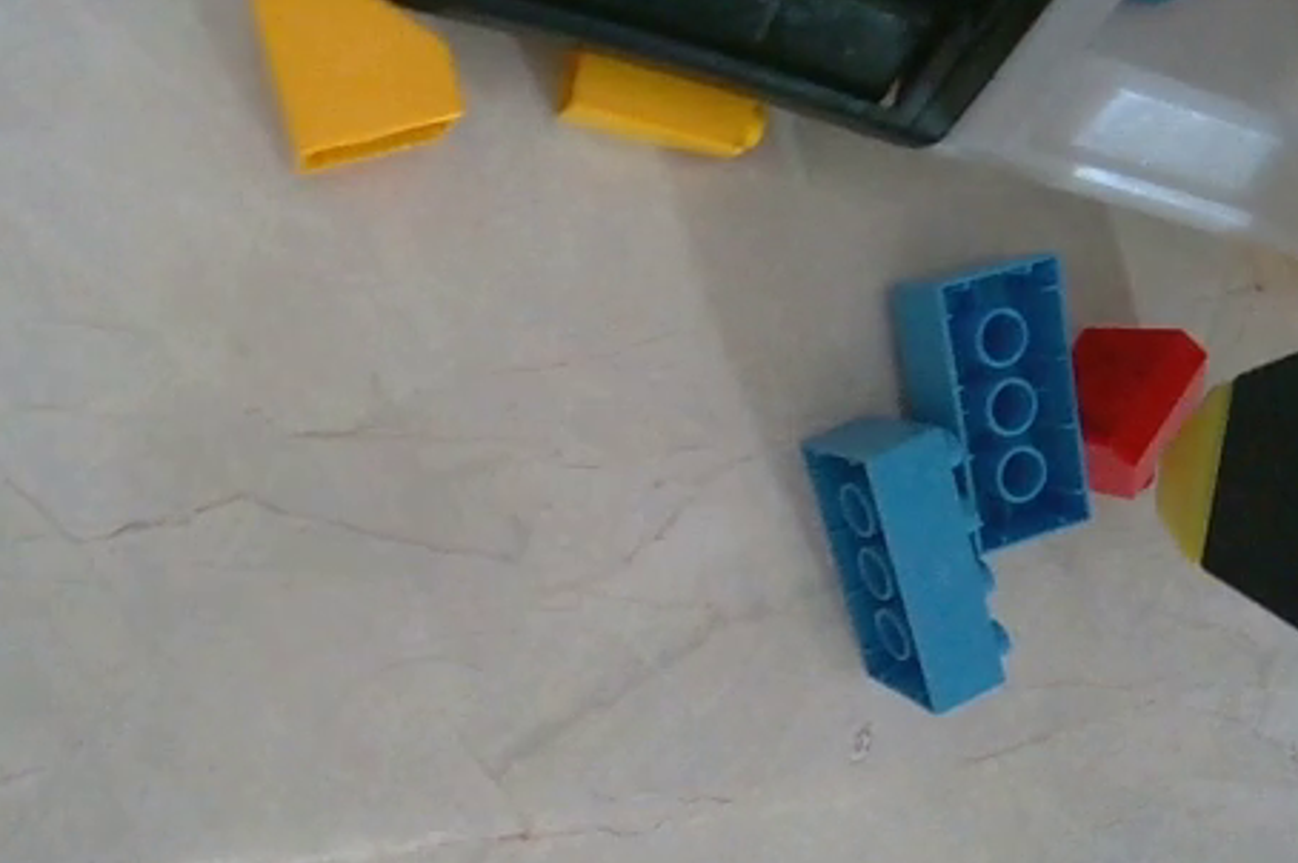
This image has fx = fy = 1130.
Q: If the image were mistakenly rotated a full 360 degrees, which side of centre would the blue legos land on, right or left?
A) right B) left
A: A
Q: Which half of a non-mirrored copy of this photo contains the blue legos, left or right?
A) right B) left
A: A
